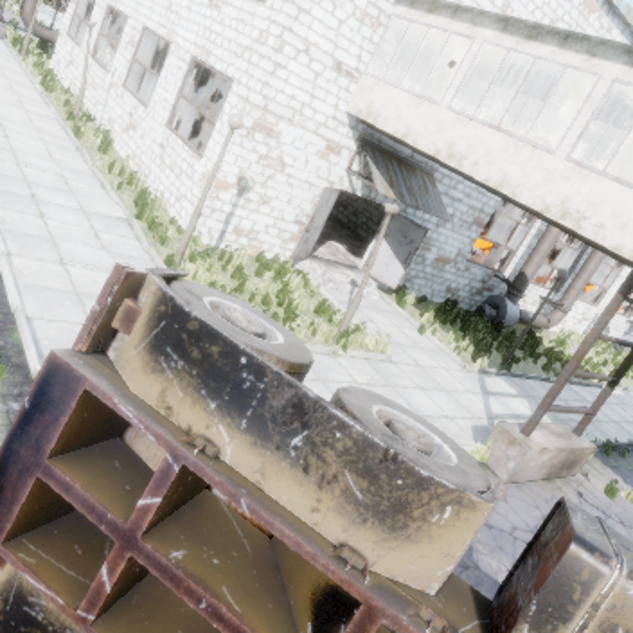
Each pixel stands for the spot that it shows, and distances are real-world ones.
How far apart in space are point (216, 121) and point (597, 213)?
9.35 metres

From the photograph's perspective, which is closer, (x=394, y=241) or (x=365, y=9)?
(x=365, y=9)

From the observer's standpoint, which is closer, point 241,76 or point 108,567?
point 108,567

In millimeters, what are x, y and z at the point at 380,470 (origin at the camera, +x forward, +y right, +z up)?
(3430, 387, -910)

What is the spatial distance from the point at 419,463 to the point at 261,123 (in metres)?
11.8

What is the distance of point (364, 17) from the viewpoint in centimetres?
1365

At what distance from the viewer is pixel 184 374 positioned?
12.6ft

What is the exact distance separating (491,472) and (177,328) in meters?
8.53

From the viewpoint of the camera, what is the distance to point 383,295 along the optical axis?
59.2 feet

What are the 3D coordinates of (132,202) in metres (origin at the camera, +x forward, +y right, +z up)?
(15.13, -4.76, 2.99)

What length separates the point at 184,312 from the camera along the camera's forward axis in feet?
12.6

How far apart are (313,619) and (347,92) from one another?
13.4 meters

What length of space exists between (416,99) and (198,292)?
10.1 meters

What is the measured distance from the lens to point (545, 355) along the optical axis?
21331 mm

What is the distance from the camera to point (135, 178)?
53.1 feet

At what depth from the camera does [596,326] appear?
995 cm

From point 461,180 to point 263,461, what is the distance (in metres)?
16.5

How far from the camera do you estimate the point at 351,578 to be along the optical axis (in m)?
3.28

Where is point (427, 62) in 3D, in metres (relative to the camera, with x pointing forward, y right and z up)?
(21.93, 4.32, 9.88)

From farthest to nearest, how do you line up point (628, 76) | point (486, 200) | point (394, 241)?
point (486, 200) > point (394, 241) > point (628, 76)

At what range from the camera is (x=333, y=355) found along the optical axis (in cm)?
1222

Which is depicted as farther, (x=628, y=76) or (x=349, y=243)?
(x=349, y=243)

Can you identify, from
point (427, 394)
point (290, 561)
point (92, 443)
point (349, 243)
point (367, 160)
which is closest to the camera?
point (290, 561)
